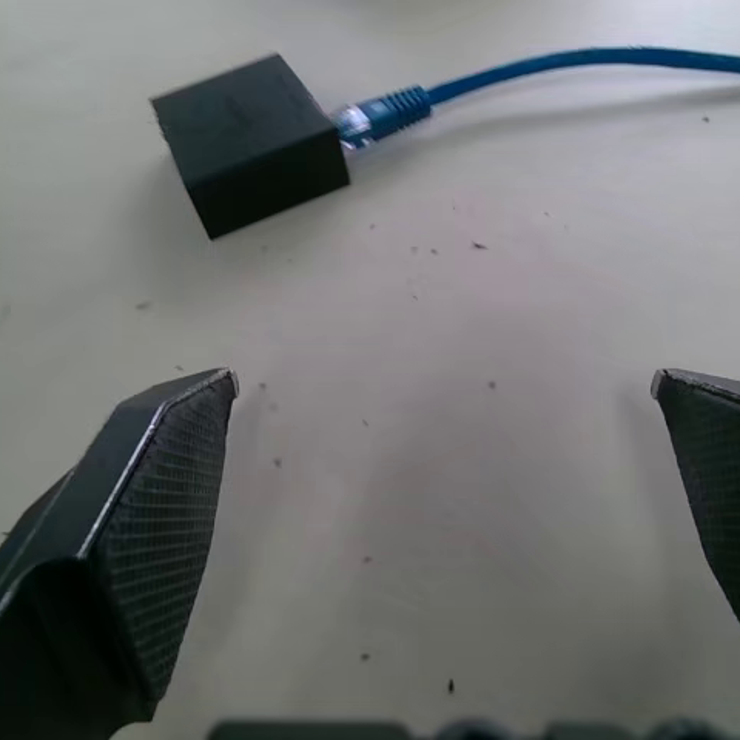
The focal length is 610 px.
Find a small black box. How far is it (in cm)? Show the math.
Pixel: (255, 147)
Opposite edges: (179, 170), (322, 113)
Apparent size = √((322 - 179)² + (170 - 113)²) = 154 px
True size ≈ 3.9 cm
Distance from the camera = focal length × true size / apparent size = 610 × 3.9 / 154 = 15.4 cm
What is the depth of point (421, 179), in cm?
16.0
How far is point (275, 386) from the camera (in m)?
0.124
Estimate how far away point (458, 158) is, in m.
0.163
